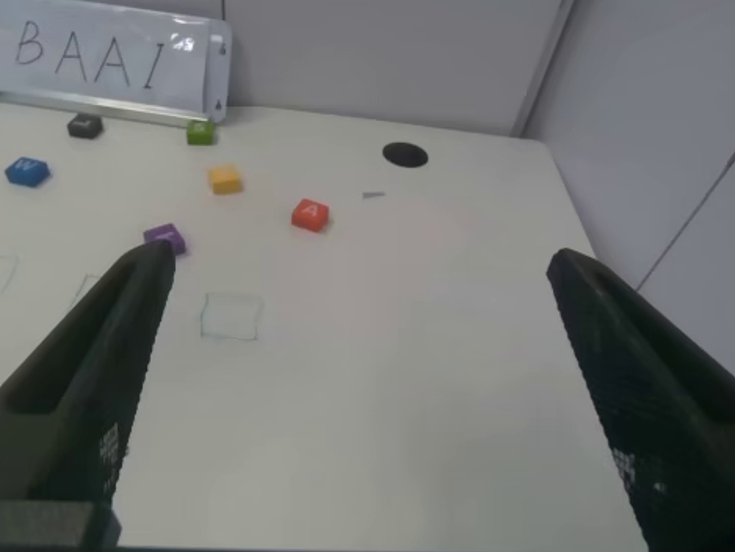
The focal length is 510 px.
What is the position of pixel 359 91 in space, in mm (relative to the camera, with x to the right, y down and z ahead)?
(-12, -248, 691)

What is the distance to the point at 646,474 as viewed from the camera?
95 mm

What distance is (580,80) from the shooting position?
650 mm

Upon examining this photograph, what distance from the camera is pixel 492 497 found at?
0.354 m

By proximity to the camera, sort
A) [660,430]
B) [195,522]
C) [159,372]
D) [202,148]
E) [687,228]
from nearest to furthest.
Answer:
[660,430] < [195,522] < [159,372] < [687,228] < [202,148]

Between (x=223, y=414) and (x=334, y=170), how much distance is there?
34.4 centimetres

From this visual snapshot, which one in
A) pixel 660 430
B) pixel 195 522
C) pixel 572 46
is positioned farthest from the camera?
pixel 572 46

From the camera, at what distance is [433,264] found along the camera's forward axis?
0.519m

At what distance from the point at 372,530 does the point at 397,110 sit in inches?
21.71

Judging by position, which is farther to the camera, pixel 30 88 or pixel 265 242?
pixel 30 88

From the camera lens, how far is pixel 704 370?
94mm

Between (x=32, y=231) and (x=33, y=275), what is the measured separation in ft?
0.205

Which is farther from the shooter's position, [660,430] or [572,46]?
[572,46]

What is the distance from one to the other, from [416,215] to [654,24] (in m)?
0.294

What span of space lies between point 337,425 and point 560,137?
51.3 centimetres

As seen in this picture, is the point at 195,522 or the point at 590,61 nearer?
the point at 195,522

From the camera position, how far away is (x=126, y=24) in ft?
1.958

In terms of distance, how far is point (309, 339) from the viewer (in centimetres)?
42.7

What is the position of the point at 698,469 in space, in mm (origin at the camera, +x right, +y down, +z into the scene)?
(51, 30, 82)

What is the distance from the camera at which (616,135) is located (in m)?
0.574

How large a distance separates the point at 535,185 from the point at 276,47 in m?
0.370

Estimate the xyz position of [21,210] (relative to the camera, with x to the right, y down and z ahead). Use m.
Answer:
(-0.349, -0.066, 0.482)

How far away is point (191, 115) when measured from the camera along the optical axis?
2.051ft
